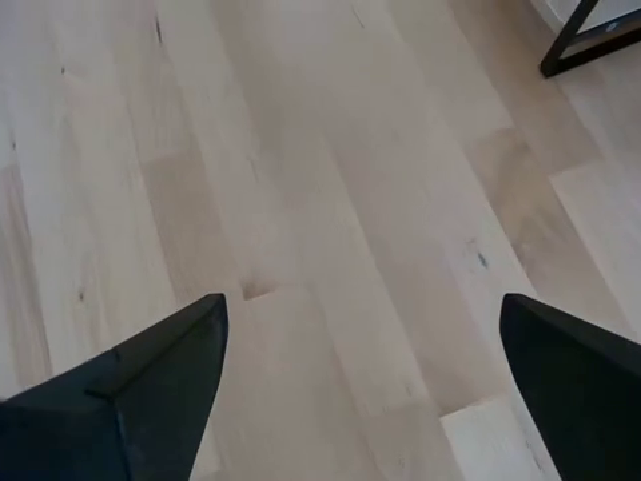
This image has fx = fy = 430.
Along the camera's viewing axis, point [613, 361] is 2.8 in out.
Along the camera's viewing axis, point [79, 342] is 12.0 in out.
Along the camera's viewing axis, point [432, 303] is 11.6 in out.
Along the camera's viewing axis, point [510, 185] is 12.5 in out.
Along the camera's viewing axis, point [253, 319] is 11.9 in out.
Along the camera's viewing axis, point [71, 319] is 12.2 in out.
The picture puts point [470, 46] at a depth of 13.9 in.
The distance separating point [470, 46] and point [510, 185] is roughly 4.9 in.
